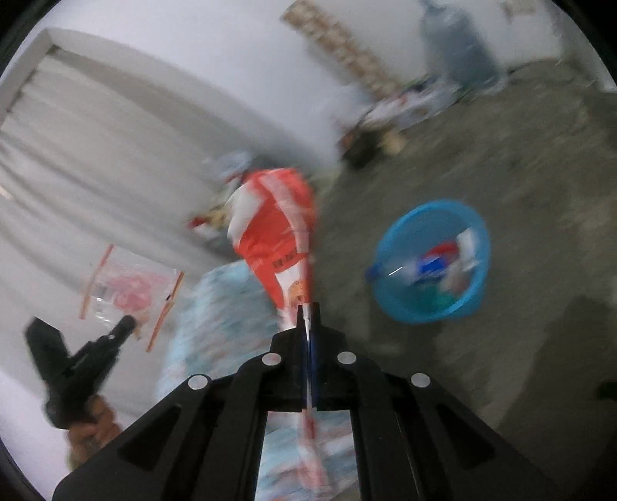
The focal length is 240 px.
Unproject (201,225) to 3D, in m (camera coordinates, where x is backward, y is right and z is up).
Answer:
(-1.154, -0.552, 0.154)

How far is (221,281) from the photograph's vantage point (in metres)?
0.59

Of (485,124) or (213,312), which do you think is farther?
(485,124)

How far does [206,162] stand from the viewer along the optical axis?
4.360 ft

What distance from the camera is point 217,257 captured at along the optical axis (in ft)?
4.42

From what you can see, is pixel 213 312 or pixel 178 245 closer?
pixel 213 312

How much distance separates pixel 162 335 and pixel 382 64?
6.382 ft

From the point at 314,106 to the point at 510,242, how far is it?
1.30 meters

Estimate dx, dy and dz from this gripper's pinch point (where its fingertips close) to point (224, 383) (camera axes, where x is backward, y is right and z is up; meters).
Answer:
(0.061, -0.029, -0.006)

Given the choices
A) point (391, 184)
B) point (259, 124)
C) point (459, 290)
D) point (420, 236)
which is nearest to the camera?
point (459, 290)

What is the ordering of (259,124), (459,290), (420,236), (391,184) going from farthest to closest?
(259,124), (391,184), (420,236), (459,290)

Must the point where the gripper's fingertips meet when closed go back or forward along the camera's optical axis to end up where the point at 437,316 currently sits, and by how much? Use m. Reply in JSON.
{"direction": "forward", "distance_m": 0.231}

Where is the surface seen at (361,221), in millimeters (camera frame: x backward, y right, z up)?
(-936, 217, 137)

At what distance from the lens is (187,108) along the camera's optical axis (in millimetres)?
1010

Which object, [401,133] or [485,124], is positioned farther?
[401,133]

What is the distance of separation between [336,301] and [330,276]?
0.12 meters

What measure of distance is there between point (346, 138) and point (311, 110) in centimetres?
39.3

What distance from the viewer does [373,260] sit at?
803mm

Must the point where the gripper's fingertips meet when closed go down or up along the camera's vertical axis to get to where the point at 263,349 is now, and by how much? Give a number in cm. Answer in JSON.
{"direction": "down", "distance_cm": 11.8}

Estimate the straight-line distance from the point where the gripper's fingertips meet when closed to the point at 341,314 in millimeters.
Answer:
709

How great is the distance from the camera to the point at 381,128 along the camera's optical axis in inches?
36.49

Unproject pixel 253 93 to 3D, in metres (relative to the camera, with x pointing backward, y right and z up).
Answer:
(-1.069, -0.298, 0.892)

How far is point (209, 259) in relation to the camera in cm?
132.7

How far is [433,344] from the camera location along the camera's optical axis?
51.2 centimetres

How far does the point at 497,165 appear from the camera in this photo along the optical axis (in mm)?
515

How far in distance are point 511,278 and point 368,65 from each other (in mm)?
1074

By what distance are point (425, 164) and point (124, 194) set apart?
148.7 cm
